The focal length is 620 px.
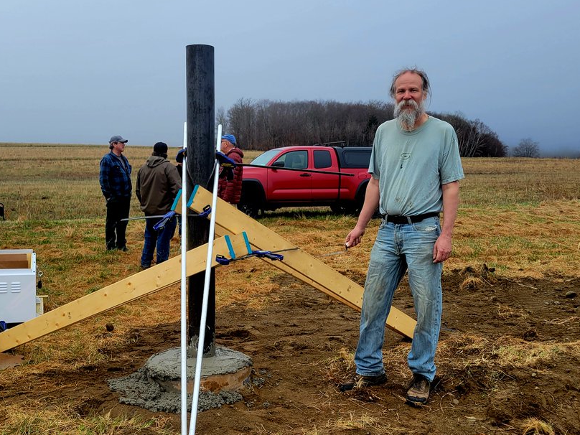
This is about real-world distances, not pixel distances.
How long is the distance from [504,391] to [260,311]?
10.3ft

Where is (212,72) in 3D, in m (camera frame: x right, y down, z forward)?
(-0.52, -0.97, 4.11)

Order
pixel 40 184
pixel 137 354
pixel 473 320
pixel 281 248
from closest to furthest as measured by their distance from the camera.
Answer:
pixel 281 248
pixel 137 354
pixel 473 320
pixel 40 184

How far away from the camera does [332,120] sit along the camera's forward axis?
231 feet

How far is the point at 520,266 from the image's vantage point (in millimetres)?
8787

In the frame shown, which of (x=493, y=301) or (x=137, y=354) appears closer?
(x=137, y=354)

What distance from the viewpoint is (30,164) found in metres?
45.4

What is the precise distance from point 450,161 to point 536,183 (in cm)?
2593

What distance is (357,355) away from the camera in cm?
425

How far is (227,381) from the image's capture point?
13.3 feet

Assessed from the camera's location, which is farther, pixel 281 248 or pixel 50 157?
pixel 50 157

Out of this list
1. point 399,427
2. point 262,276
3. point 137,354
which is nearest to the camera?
point 399,427

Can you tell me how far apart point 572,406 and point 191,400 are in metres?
2.33

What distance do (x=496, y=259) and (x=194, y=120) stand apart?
670cm

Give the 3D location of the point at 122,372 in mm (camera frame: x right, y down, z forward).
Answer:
(-1262, 1170, 4543)

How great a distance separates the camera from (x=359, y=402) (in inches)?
154

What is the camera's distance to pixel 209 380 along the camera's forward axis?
3.99 meters

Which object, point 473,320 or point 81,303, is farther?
point 473,320

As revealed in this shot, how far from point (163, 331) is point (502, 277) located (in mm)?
4457

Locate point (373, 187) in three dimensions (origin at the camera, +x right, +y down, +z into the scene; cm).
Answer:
(57, -20, 428)

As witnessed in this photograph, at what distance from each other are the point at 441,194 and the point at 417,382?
3.95 ft

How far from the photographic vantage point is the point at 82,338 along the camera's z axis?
5.56 metres

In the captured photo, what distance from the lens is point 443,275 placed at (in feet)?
26.1
